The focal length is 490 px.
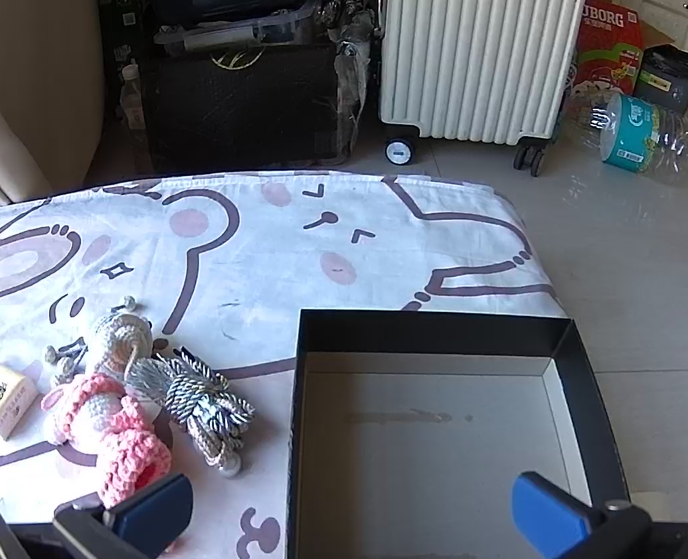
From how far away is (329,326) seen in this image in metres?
0.336

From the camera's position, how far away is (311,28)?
0.842 meters

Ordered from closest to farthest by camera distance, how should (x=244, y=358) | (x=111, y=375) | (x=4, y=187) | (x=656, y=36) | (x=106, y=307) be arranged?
(x=111, y=375)
(x=244, y=358)
(x=106, y=307)
(x=4, y=187)
(x=656, y=36)

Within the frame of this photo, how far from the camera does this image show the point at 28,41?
1.842 feet

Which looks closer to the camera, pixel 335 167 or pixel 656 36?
pixel 335 167

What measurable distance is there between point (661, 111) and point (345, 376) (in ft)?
3.322

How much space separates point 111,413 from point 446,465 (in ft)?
0.761

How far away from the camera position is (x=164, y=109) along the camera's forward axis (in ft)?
2.607

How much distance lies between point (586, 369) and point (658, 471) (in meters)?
0.338

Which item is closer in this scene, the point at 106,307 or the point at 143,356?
the point at 143,356

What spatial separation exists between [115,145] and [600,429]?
96.8 cm

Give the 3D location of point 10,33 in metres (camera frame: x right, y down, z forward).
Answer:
(-0.454, -0.361, 0.506)

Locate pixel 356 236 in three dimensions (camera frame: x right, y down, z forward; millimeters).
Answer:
(13, -44, 500)

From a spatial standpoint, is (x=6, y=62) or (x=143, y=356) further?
(x=6, y=62)

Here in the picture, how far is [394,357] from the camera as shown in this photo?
35.8 centimetres

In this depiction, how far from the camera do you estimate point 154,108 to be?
79.3cm

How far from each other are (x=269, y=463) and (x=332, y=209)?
29.3 cm

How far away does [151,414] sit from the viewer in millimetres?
340

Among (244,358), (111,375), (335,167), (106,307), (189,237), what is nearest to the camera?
(111,375)

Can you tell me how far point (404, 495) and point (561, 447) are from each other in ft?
0.415

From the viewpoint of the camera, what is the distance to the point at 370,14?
90.7 cm

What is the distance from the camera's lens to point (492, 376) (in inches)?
14.54

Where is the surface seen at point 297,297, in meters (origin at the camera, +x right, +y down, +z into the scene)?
(-0.041, 0.015, 0.434)
